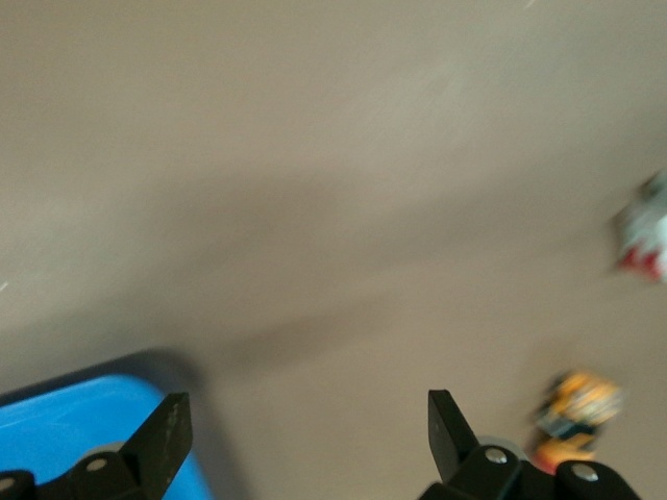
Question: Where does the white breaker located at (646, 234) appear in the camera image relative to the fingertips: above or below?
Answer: Above.

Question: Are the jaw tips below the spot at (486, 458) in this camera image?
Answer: No.

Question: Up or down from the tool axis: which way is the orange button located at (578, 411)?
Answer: Down.

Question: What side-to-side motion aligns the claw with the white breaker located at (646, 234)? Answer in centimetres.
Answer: Right: 22.3 centimetres.

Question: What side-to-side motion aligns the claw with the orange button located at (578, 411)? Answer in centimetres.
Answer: Right: 19.1 centimetres.

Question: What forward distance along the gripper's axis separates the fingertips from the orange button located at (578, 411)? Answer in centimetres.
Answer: ~12.1 centimetres.

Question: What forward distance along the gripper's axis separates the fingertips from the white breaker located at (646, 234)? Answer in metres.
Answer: ~0.113 metres.

